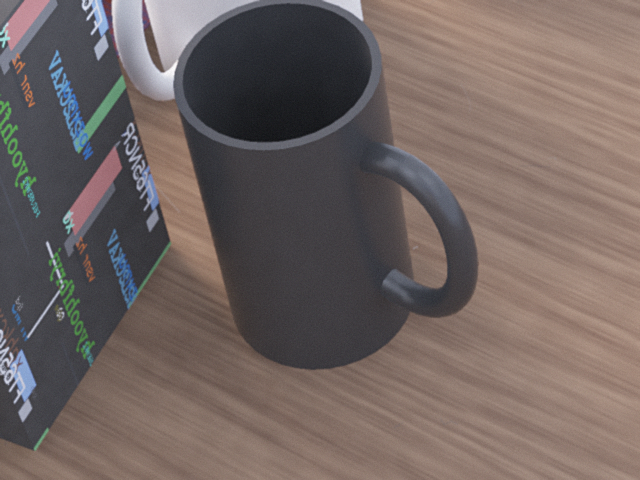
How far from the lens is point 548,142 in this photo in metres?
0.748

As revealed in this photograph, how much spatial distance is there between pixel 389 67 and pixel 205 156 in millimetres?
172

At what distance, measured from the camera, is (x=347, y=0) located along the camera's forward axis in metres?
0.766

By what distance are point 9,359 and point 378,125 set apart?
141mm

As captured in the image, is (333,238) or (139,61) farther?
(139,61)

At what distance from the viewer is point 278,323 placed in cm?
68.0

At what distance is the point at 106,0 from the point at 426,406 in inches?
9.51

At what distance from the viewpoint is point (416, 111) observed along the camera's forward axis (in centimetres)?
76.6

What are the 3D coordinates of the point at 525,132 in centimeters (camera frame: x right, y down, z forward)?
(7.6, -4.0, 75.3)

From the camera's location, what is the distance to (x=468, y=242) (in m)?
0.630

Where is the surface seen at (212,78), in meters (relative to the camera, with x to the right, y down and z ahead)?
(-0.035, -0.052, 0.657)

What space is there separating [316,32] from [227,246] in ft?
0.245

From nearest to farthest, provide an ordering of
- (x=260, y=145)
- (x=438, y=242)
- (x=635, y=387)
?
(x=260, y=145), (x=635, y=387), (x=438, y=242)

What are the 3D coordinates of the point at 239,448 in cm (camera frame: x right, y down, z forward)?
(-2.7, 6.9, 68.0)

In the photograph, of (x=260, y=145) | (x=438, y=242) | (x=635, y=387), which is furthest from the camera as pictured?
(x=438, y=242)

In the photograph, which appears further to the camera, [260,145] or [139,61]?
[139,61]

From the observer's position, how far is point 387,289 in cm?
67.6

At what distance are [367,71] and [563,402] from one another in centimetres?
12.9

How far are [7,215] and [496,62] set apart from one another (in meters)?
0.228

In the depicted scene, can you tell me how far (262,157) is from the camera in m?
0.612

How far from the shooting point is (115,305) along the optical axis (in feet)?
2.339

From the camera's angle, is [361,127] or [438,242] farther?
[438,242]

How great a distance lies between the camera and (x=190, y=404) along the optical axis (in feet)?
2.278
